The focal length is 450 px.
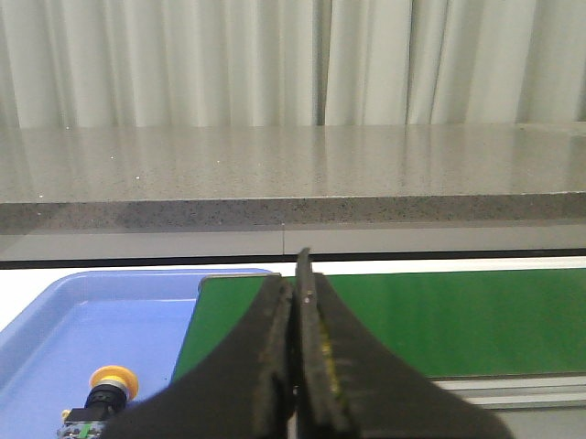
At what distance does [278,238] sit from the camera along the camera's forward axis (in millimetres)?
627

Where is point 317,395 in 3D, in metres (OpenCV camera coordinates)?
(0.004, 0.031, 0.071)

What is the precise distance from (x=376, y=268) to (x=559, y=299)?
247 millimetres

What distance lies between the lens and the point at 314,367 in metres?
0.076

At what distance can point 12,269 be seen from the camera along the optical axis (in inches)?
24.31

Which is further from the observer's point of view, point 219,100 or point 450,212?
point 219,100

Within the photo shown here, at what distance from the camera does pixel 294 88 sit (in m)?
1.188

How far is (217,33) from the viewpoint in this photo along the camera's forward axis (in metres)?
1.132

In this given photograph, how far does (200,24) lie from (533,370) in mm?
1061

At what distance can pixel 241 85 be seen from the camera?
1.180m

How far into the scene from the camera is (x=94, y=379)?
0.365 metres

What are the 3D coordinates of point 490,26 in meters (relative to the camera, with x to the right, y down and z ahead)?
(0.500, -0.441, 1.152)

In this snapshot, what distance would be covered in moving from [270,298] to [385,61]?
1.151 m

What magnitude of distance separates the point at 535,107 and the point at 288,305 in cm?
133.8

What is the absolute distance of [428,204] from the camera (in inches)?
24.14

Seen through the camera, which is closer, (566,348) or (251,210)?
(566,348)

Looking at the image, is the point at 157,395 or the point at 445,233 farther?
the point at 445,233
